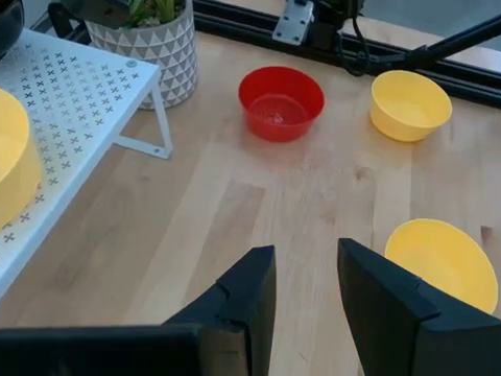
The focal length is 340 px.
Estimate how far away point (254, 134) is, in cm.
47.5
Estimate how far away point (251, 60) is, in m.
0.564
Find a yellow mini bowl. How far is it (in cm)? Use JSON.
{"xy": [411, 106], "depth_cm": 52.8}
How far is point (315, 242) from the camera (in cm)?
39.8
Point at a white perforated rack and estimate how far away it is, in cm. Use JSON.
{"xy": [79, 87], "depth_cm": 30.5}
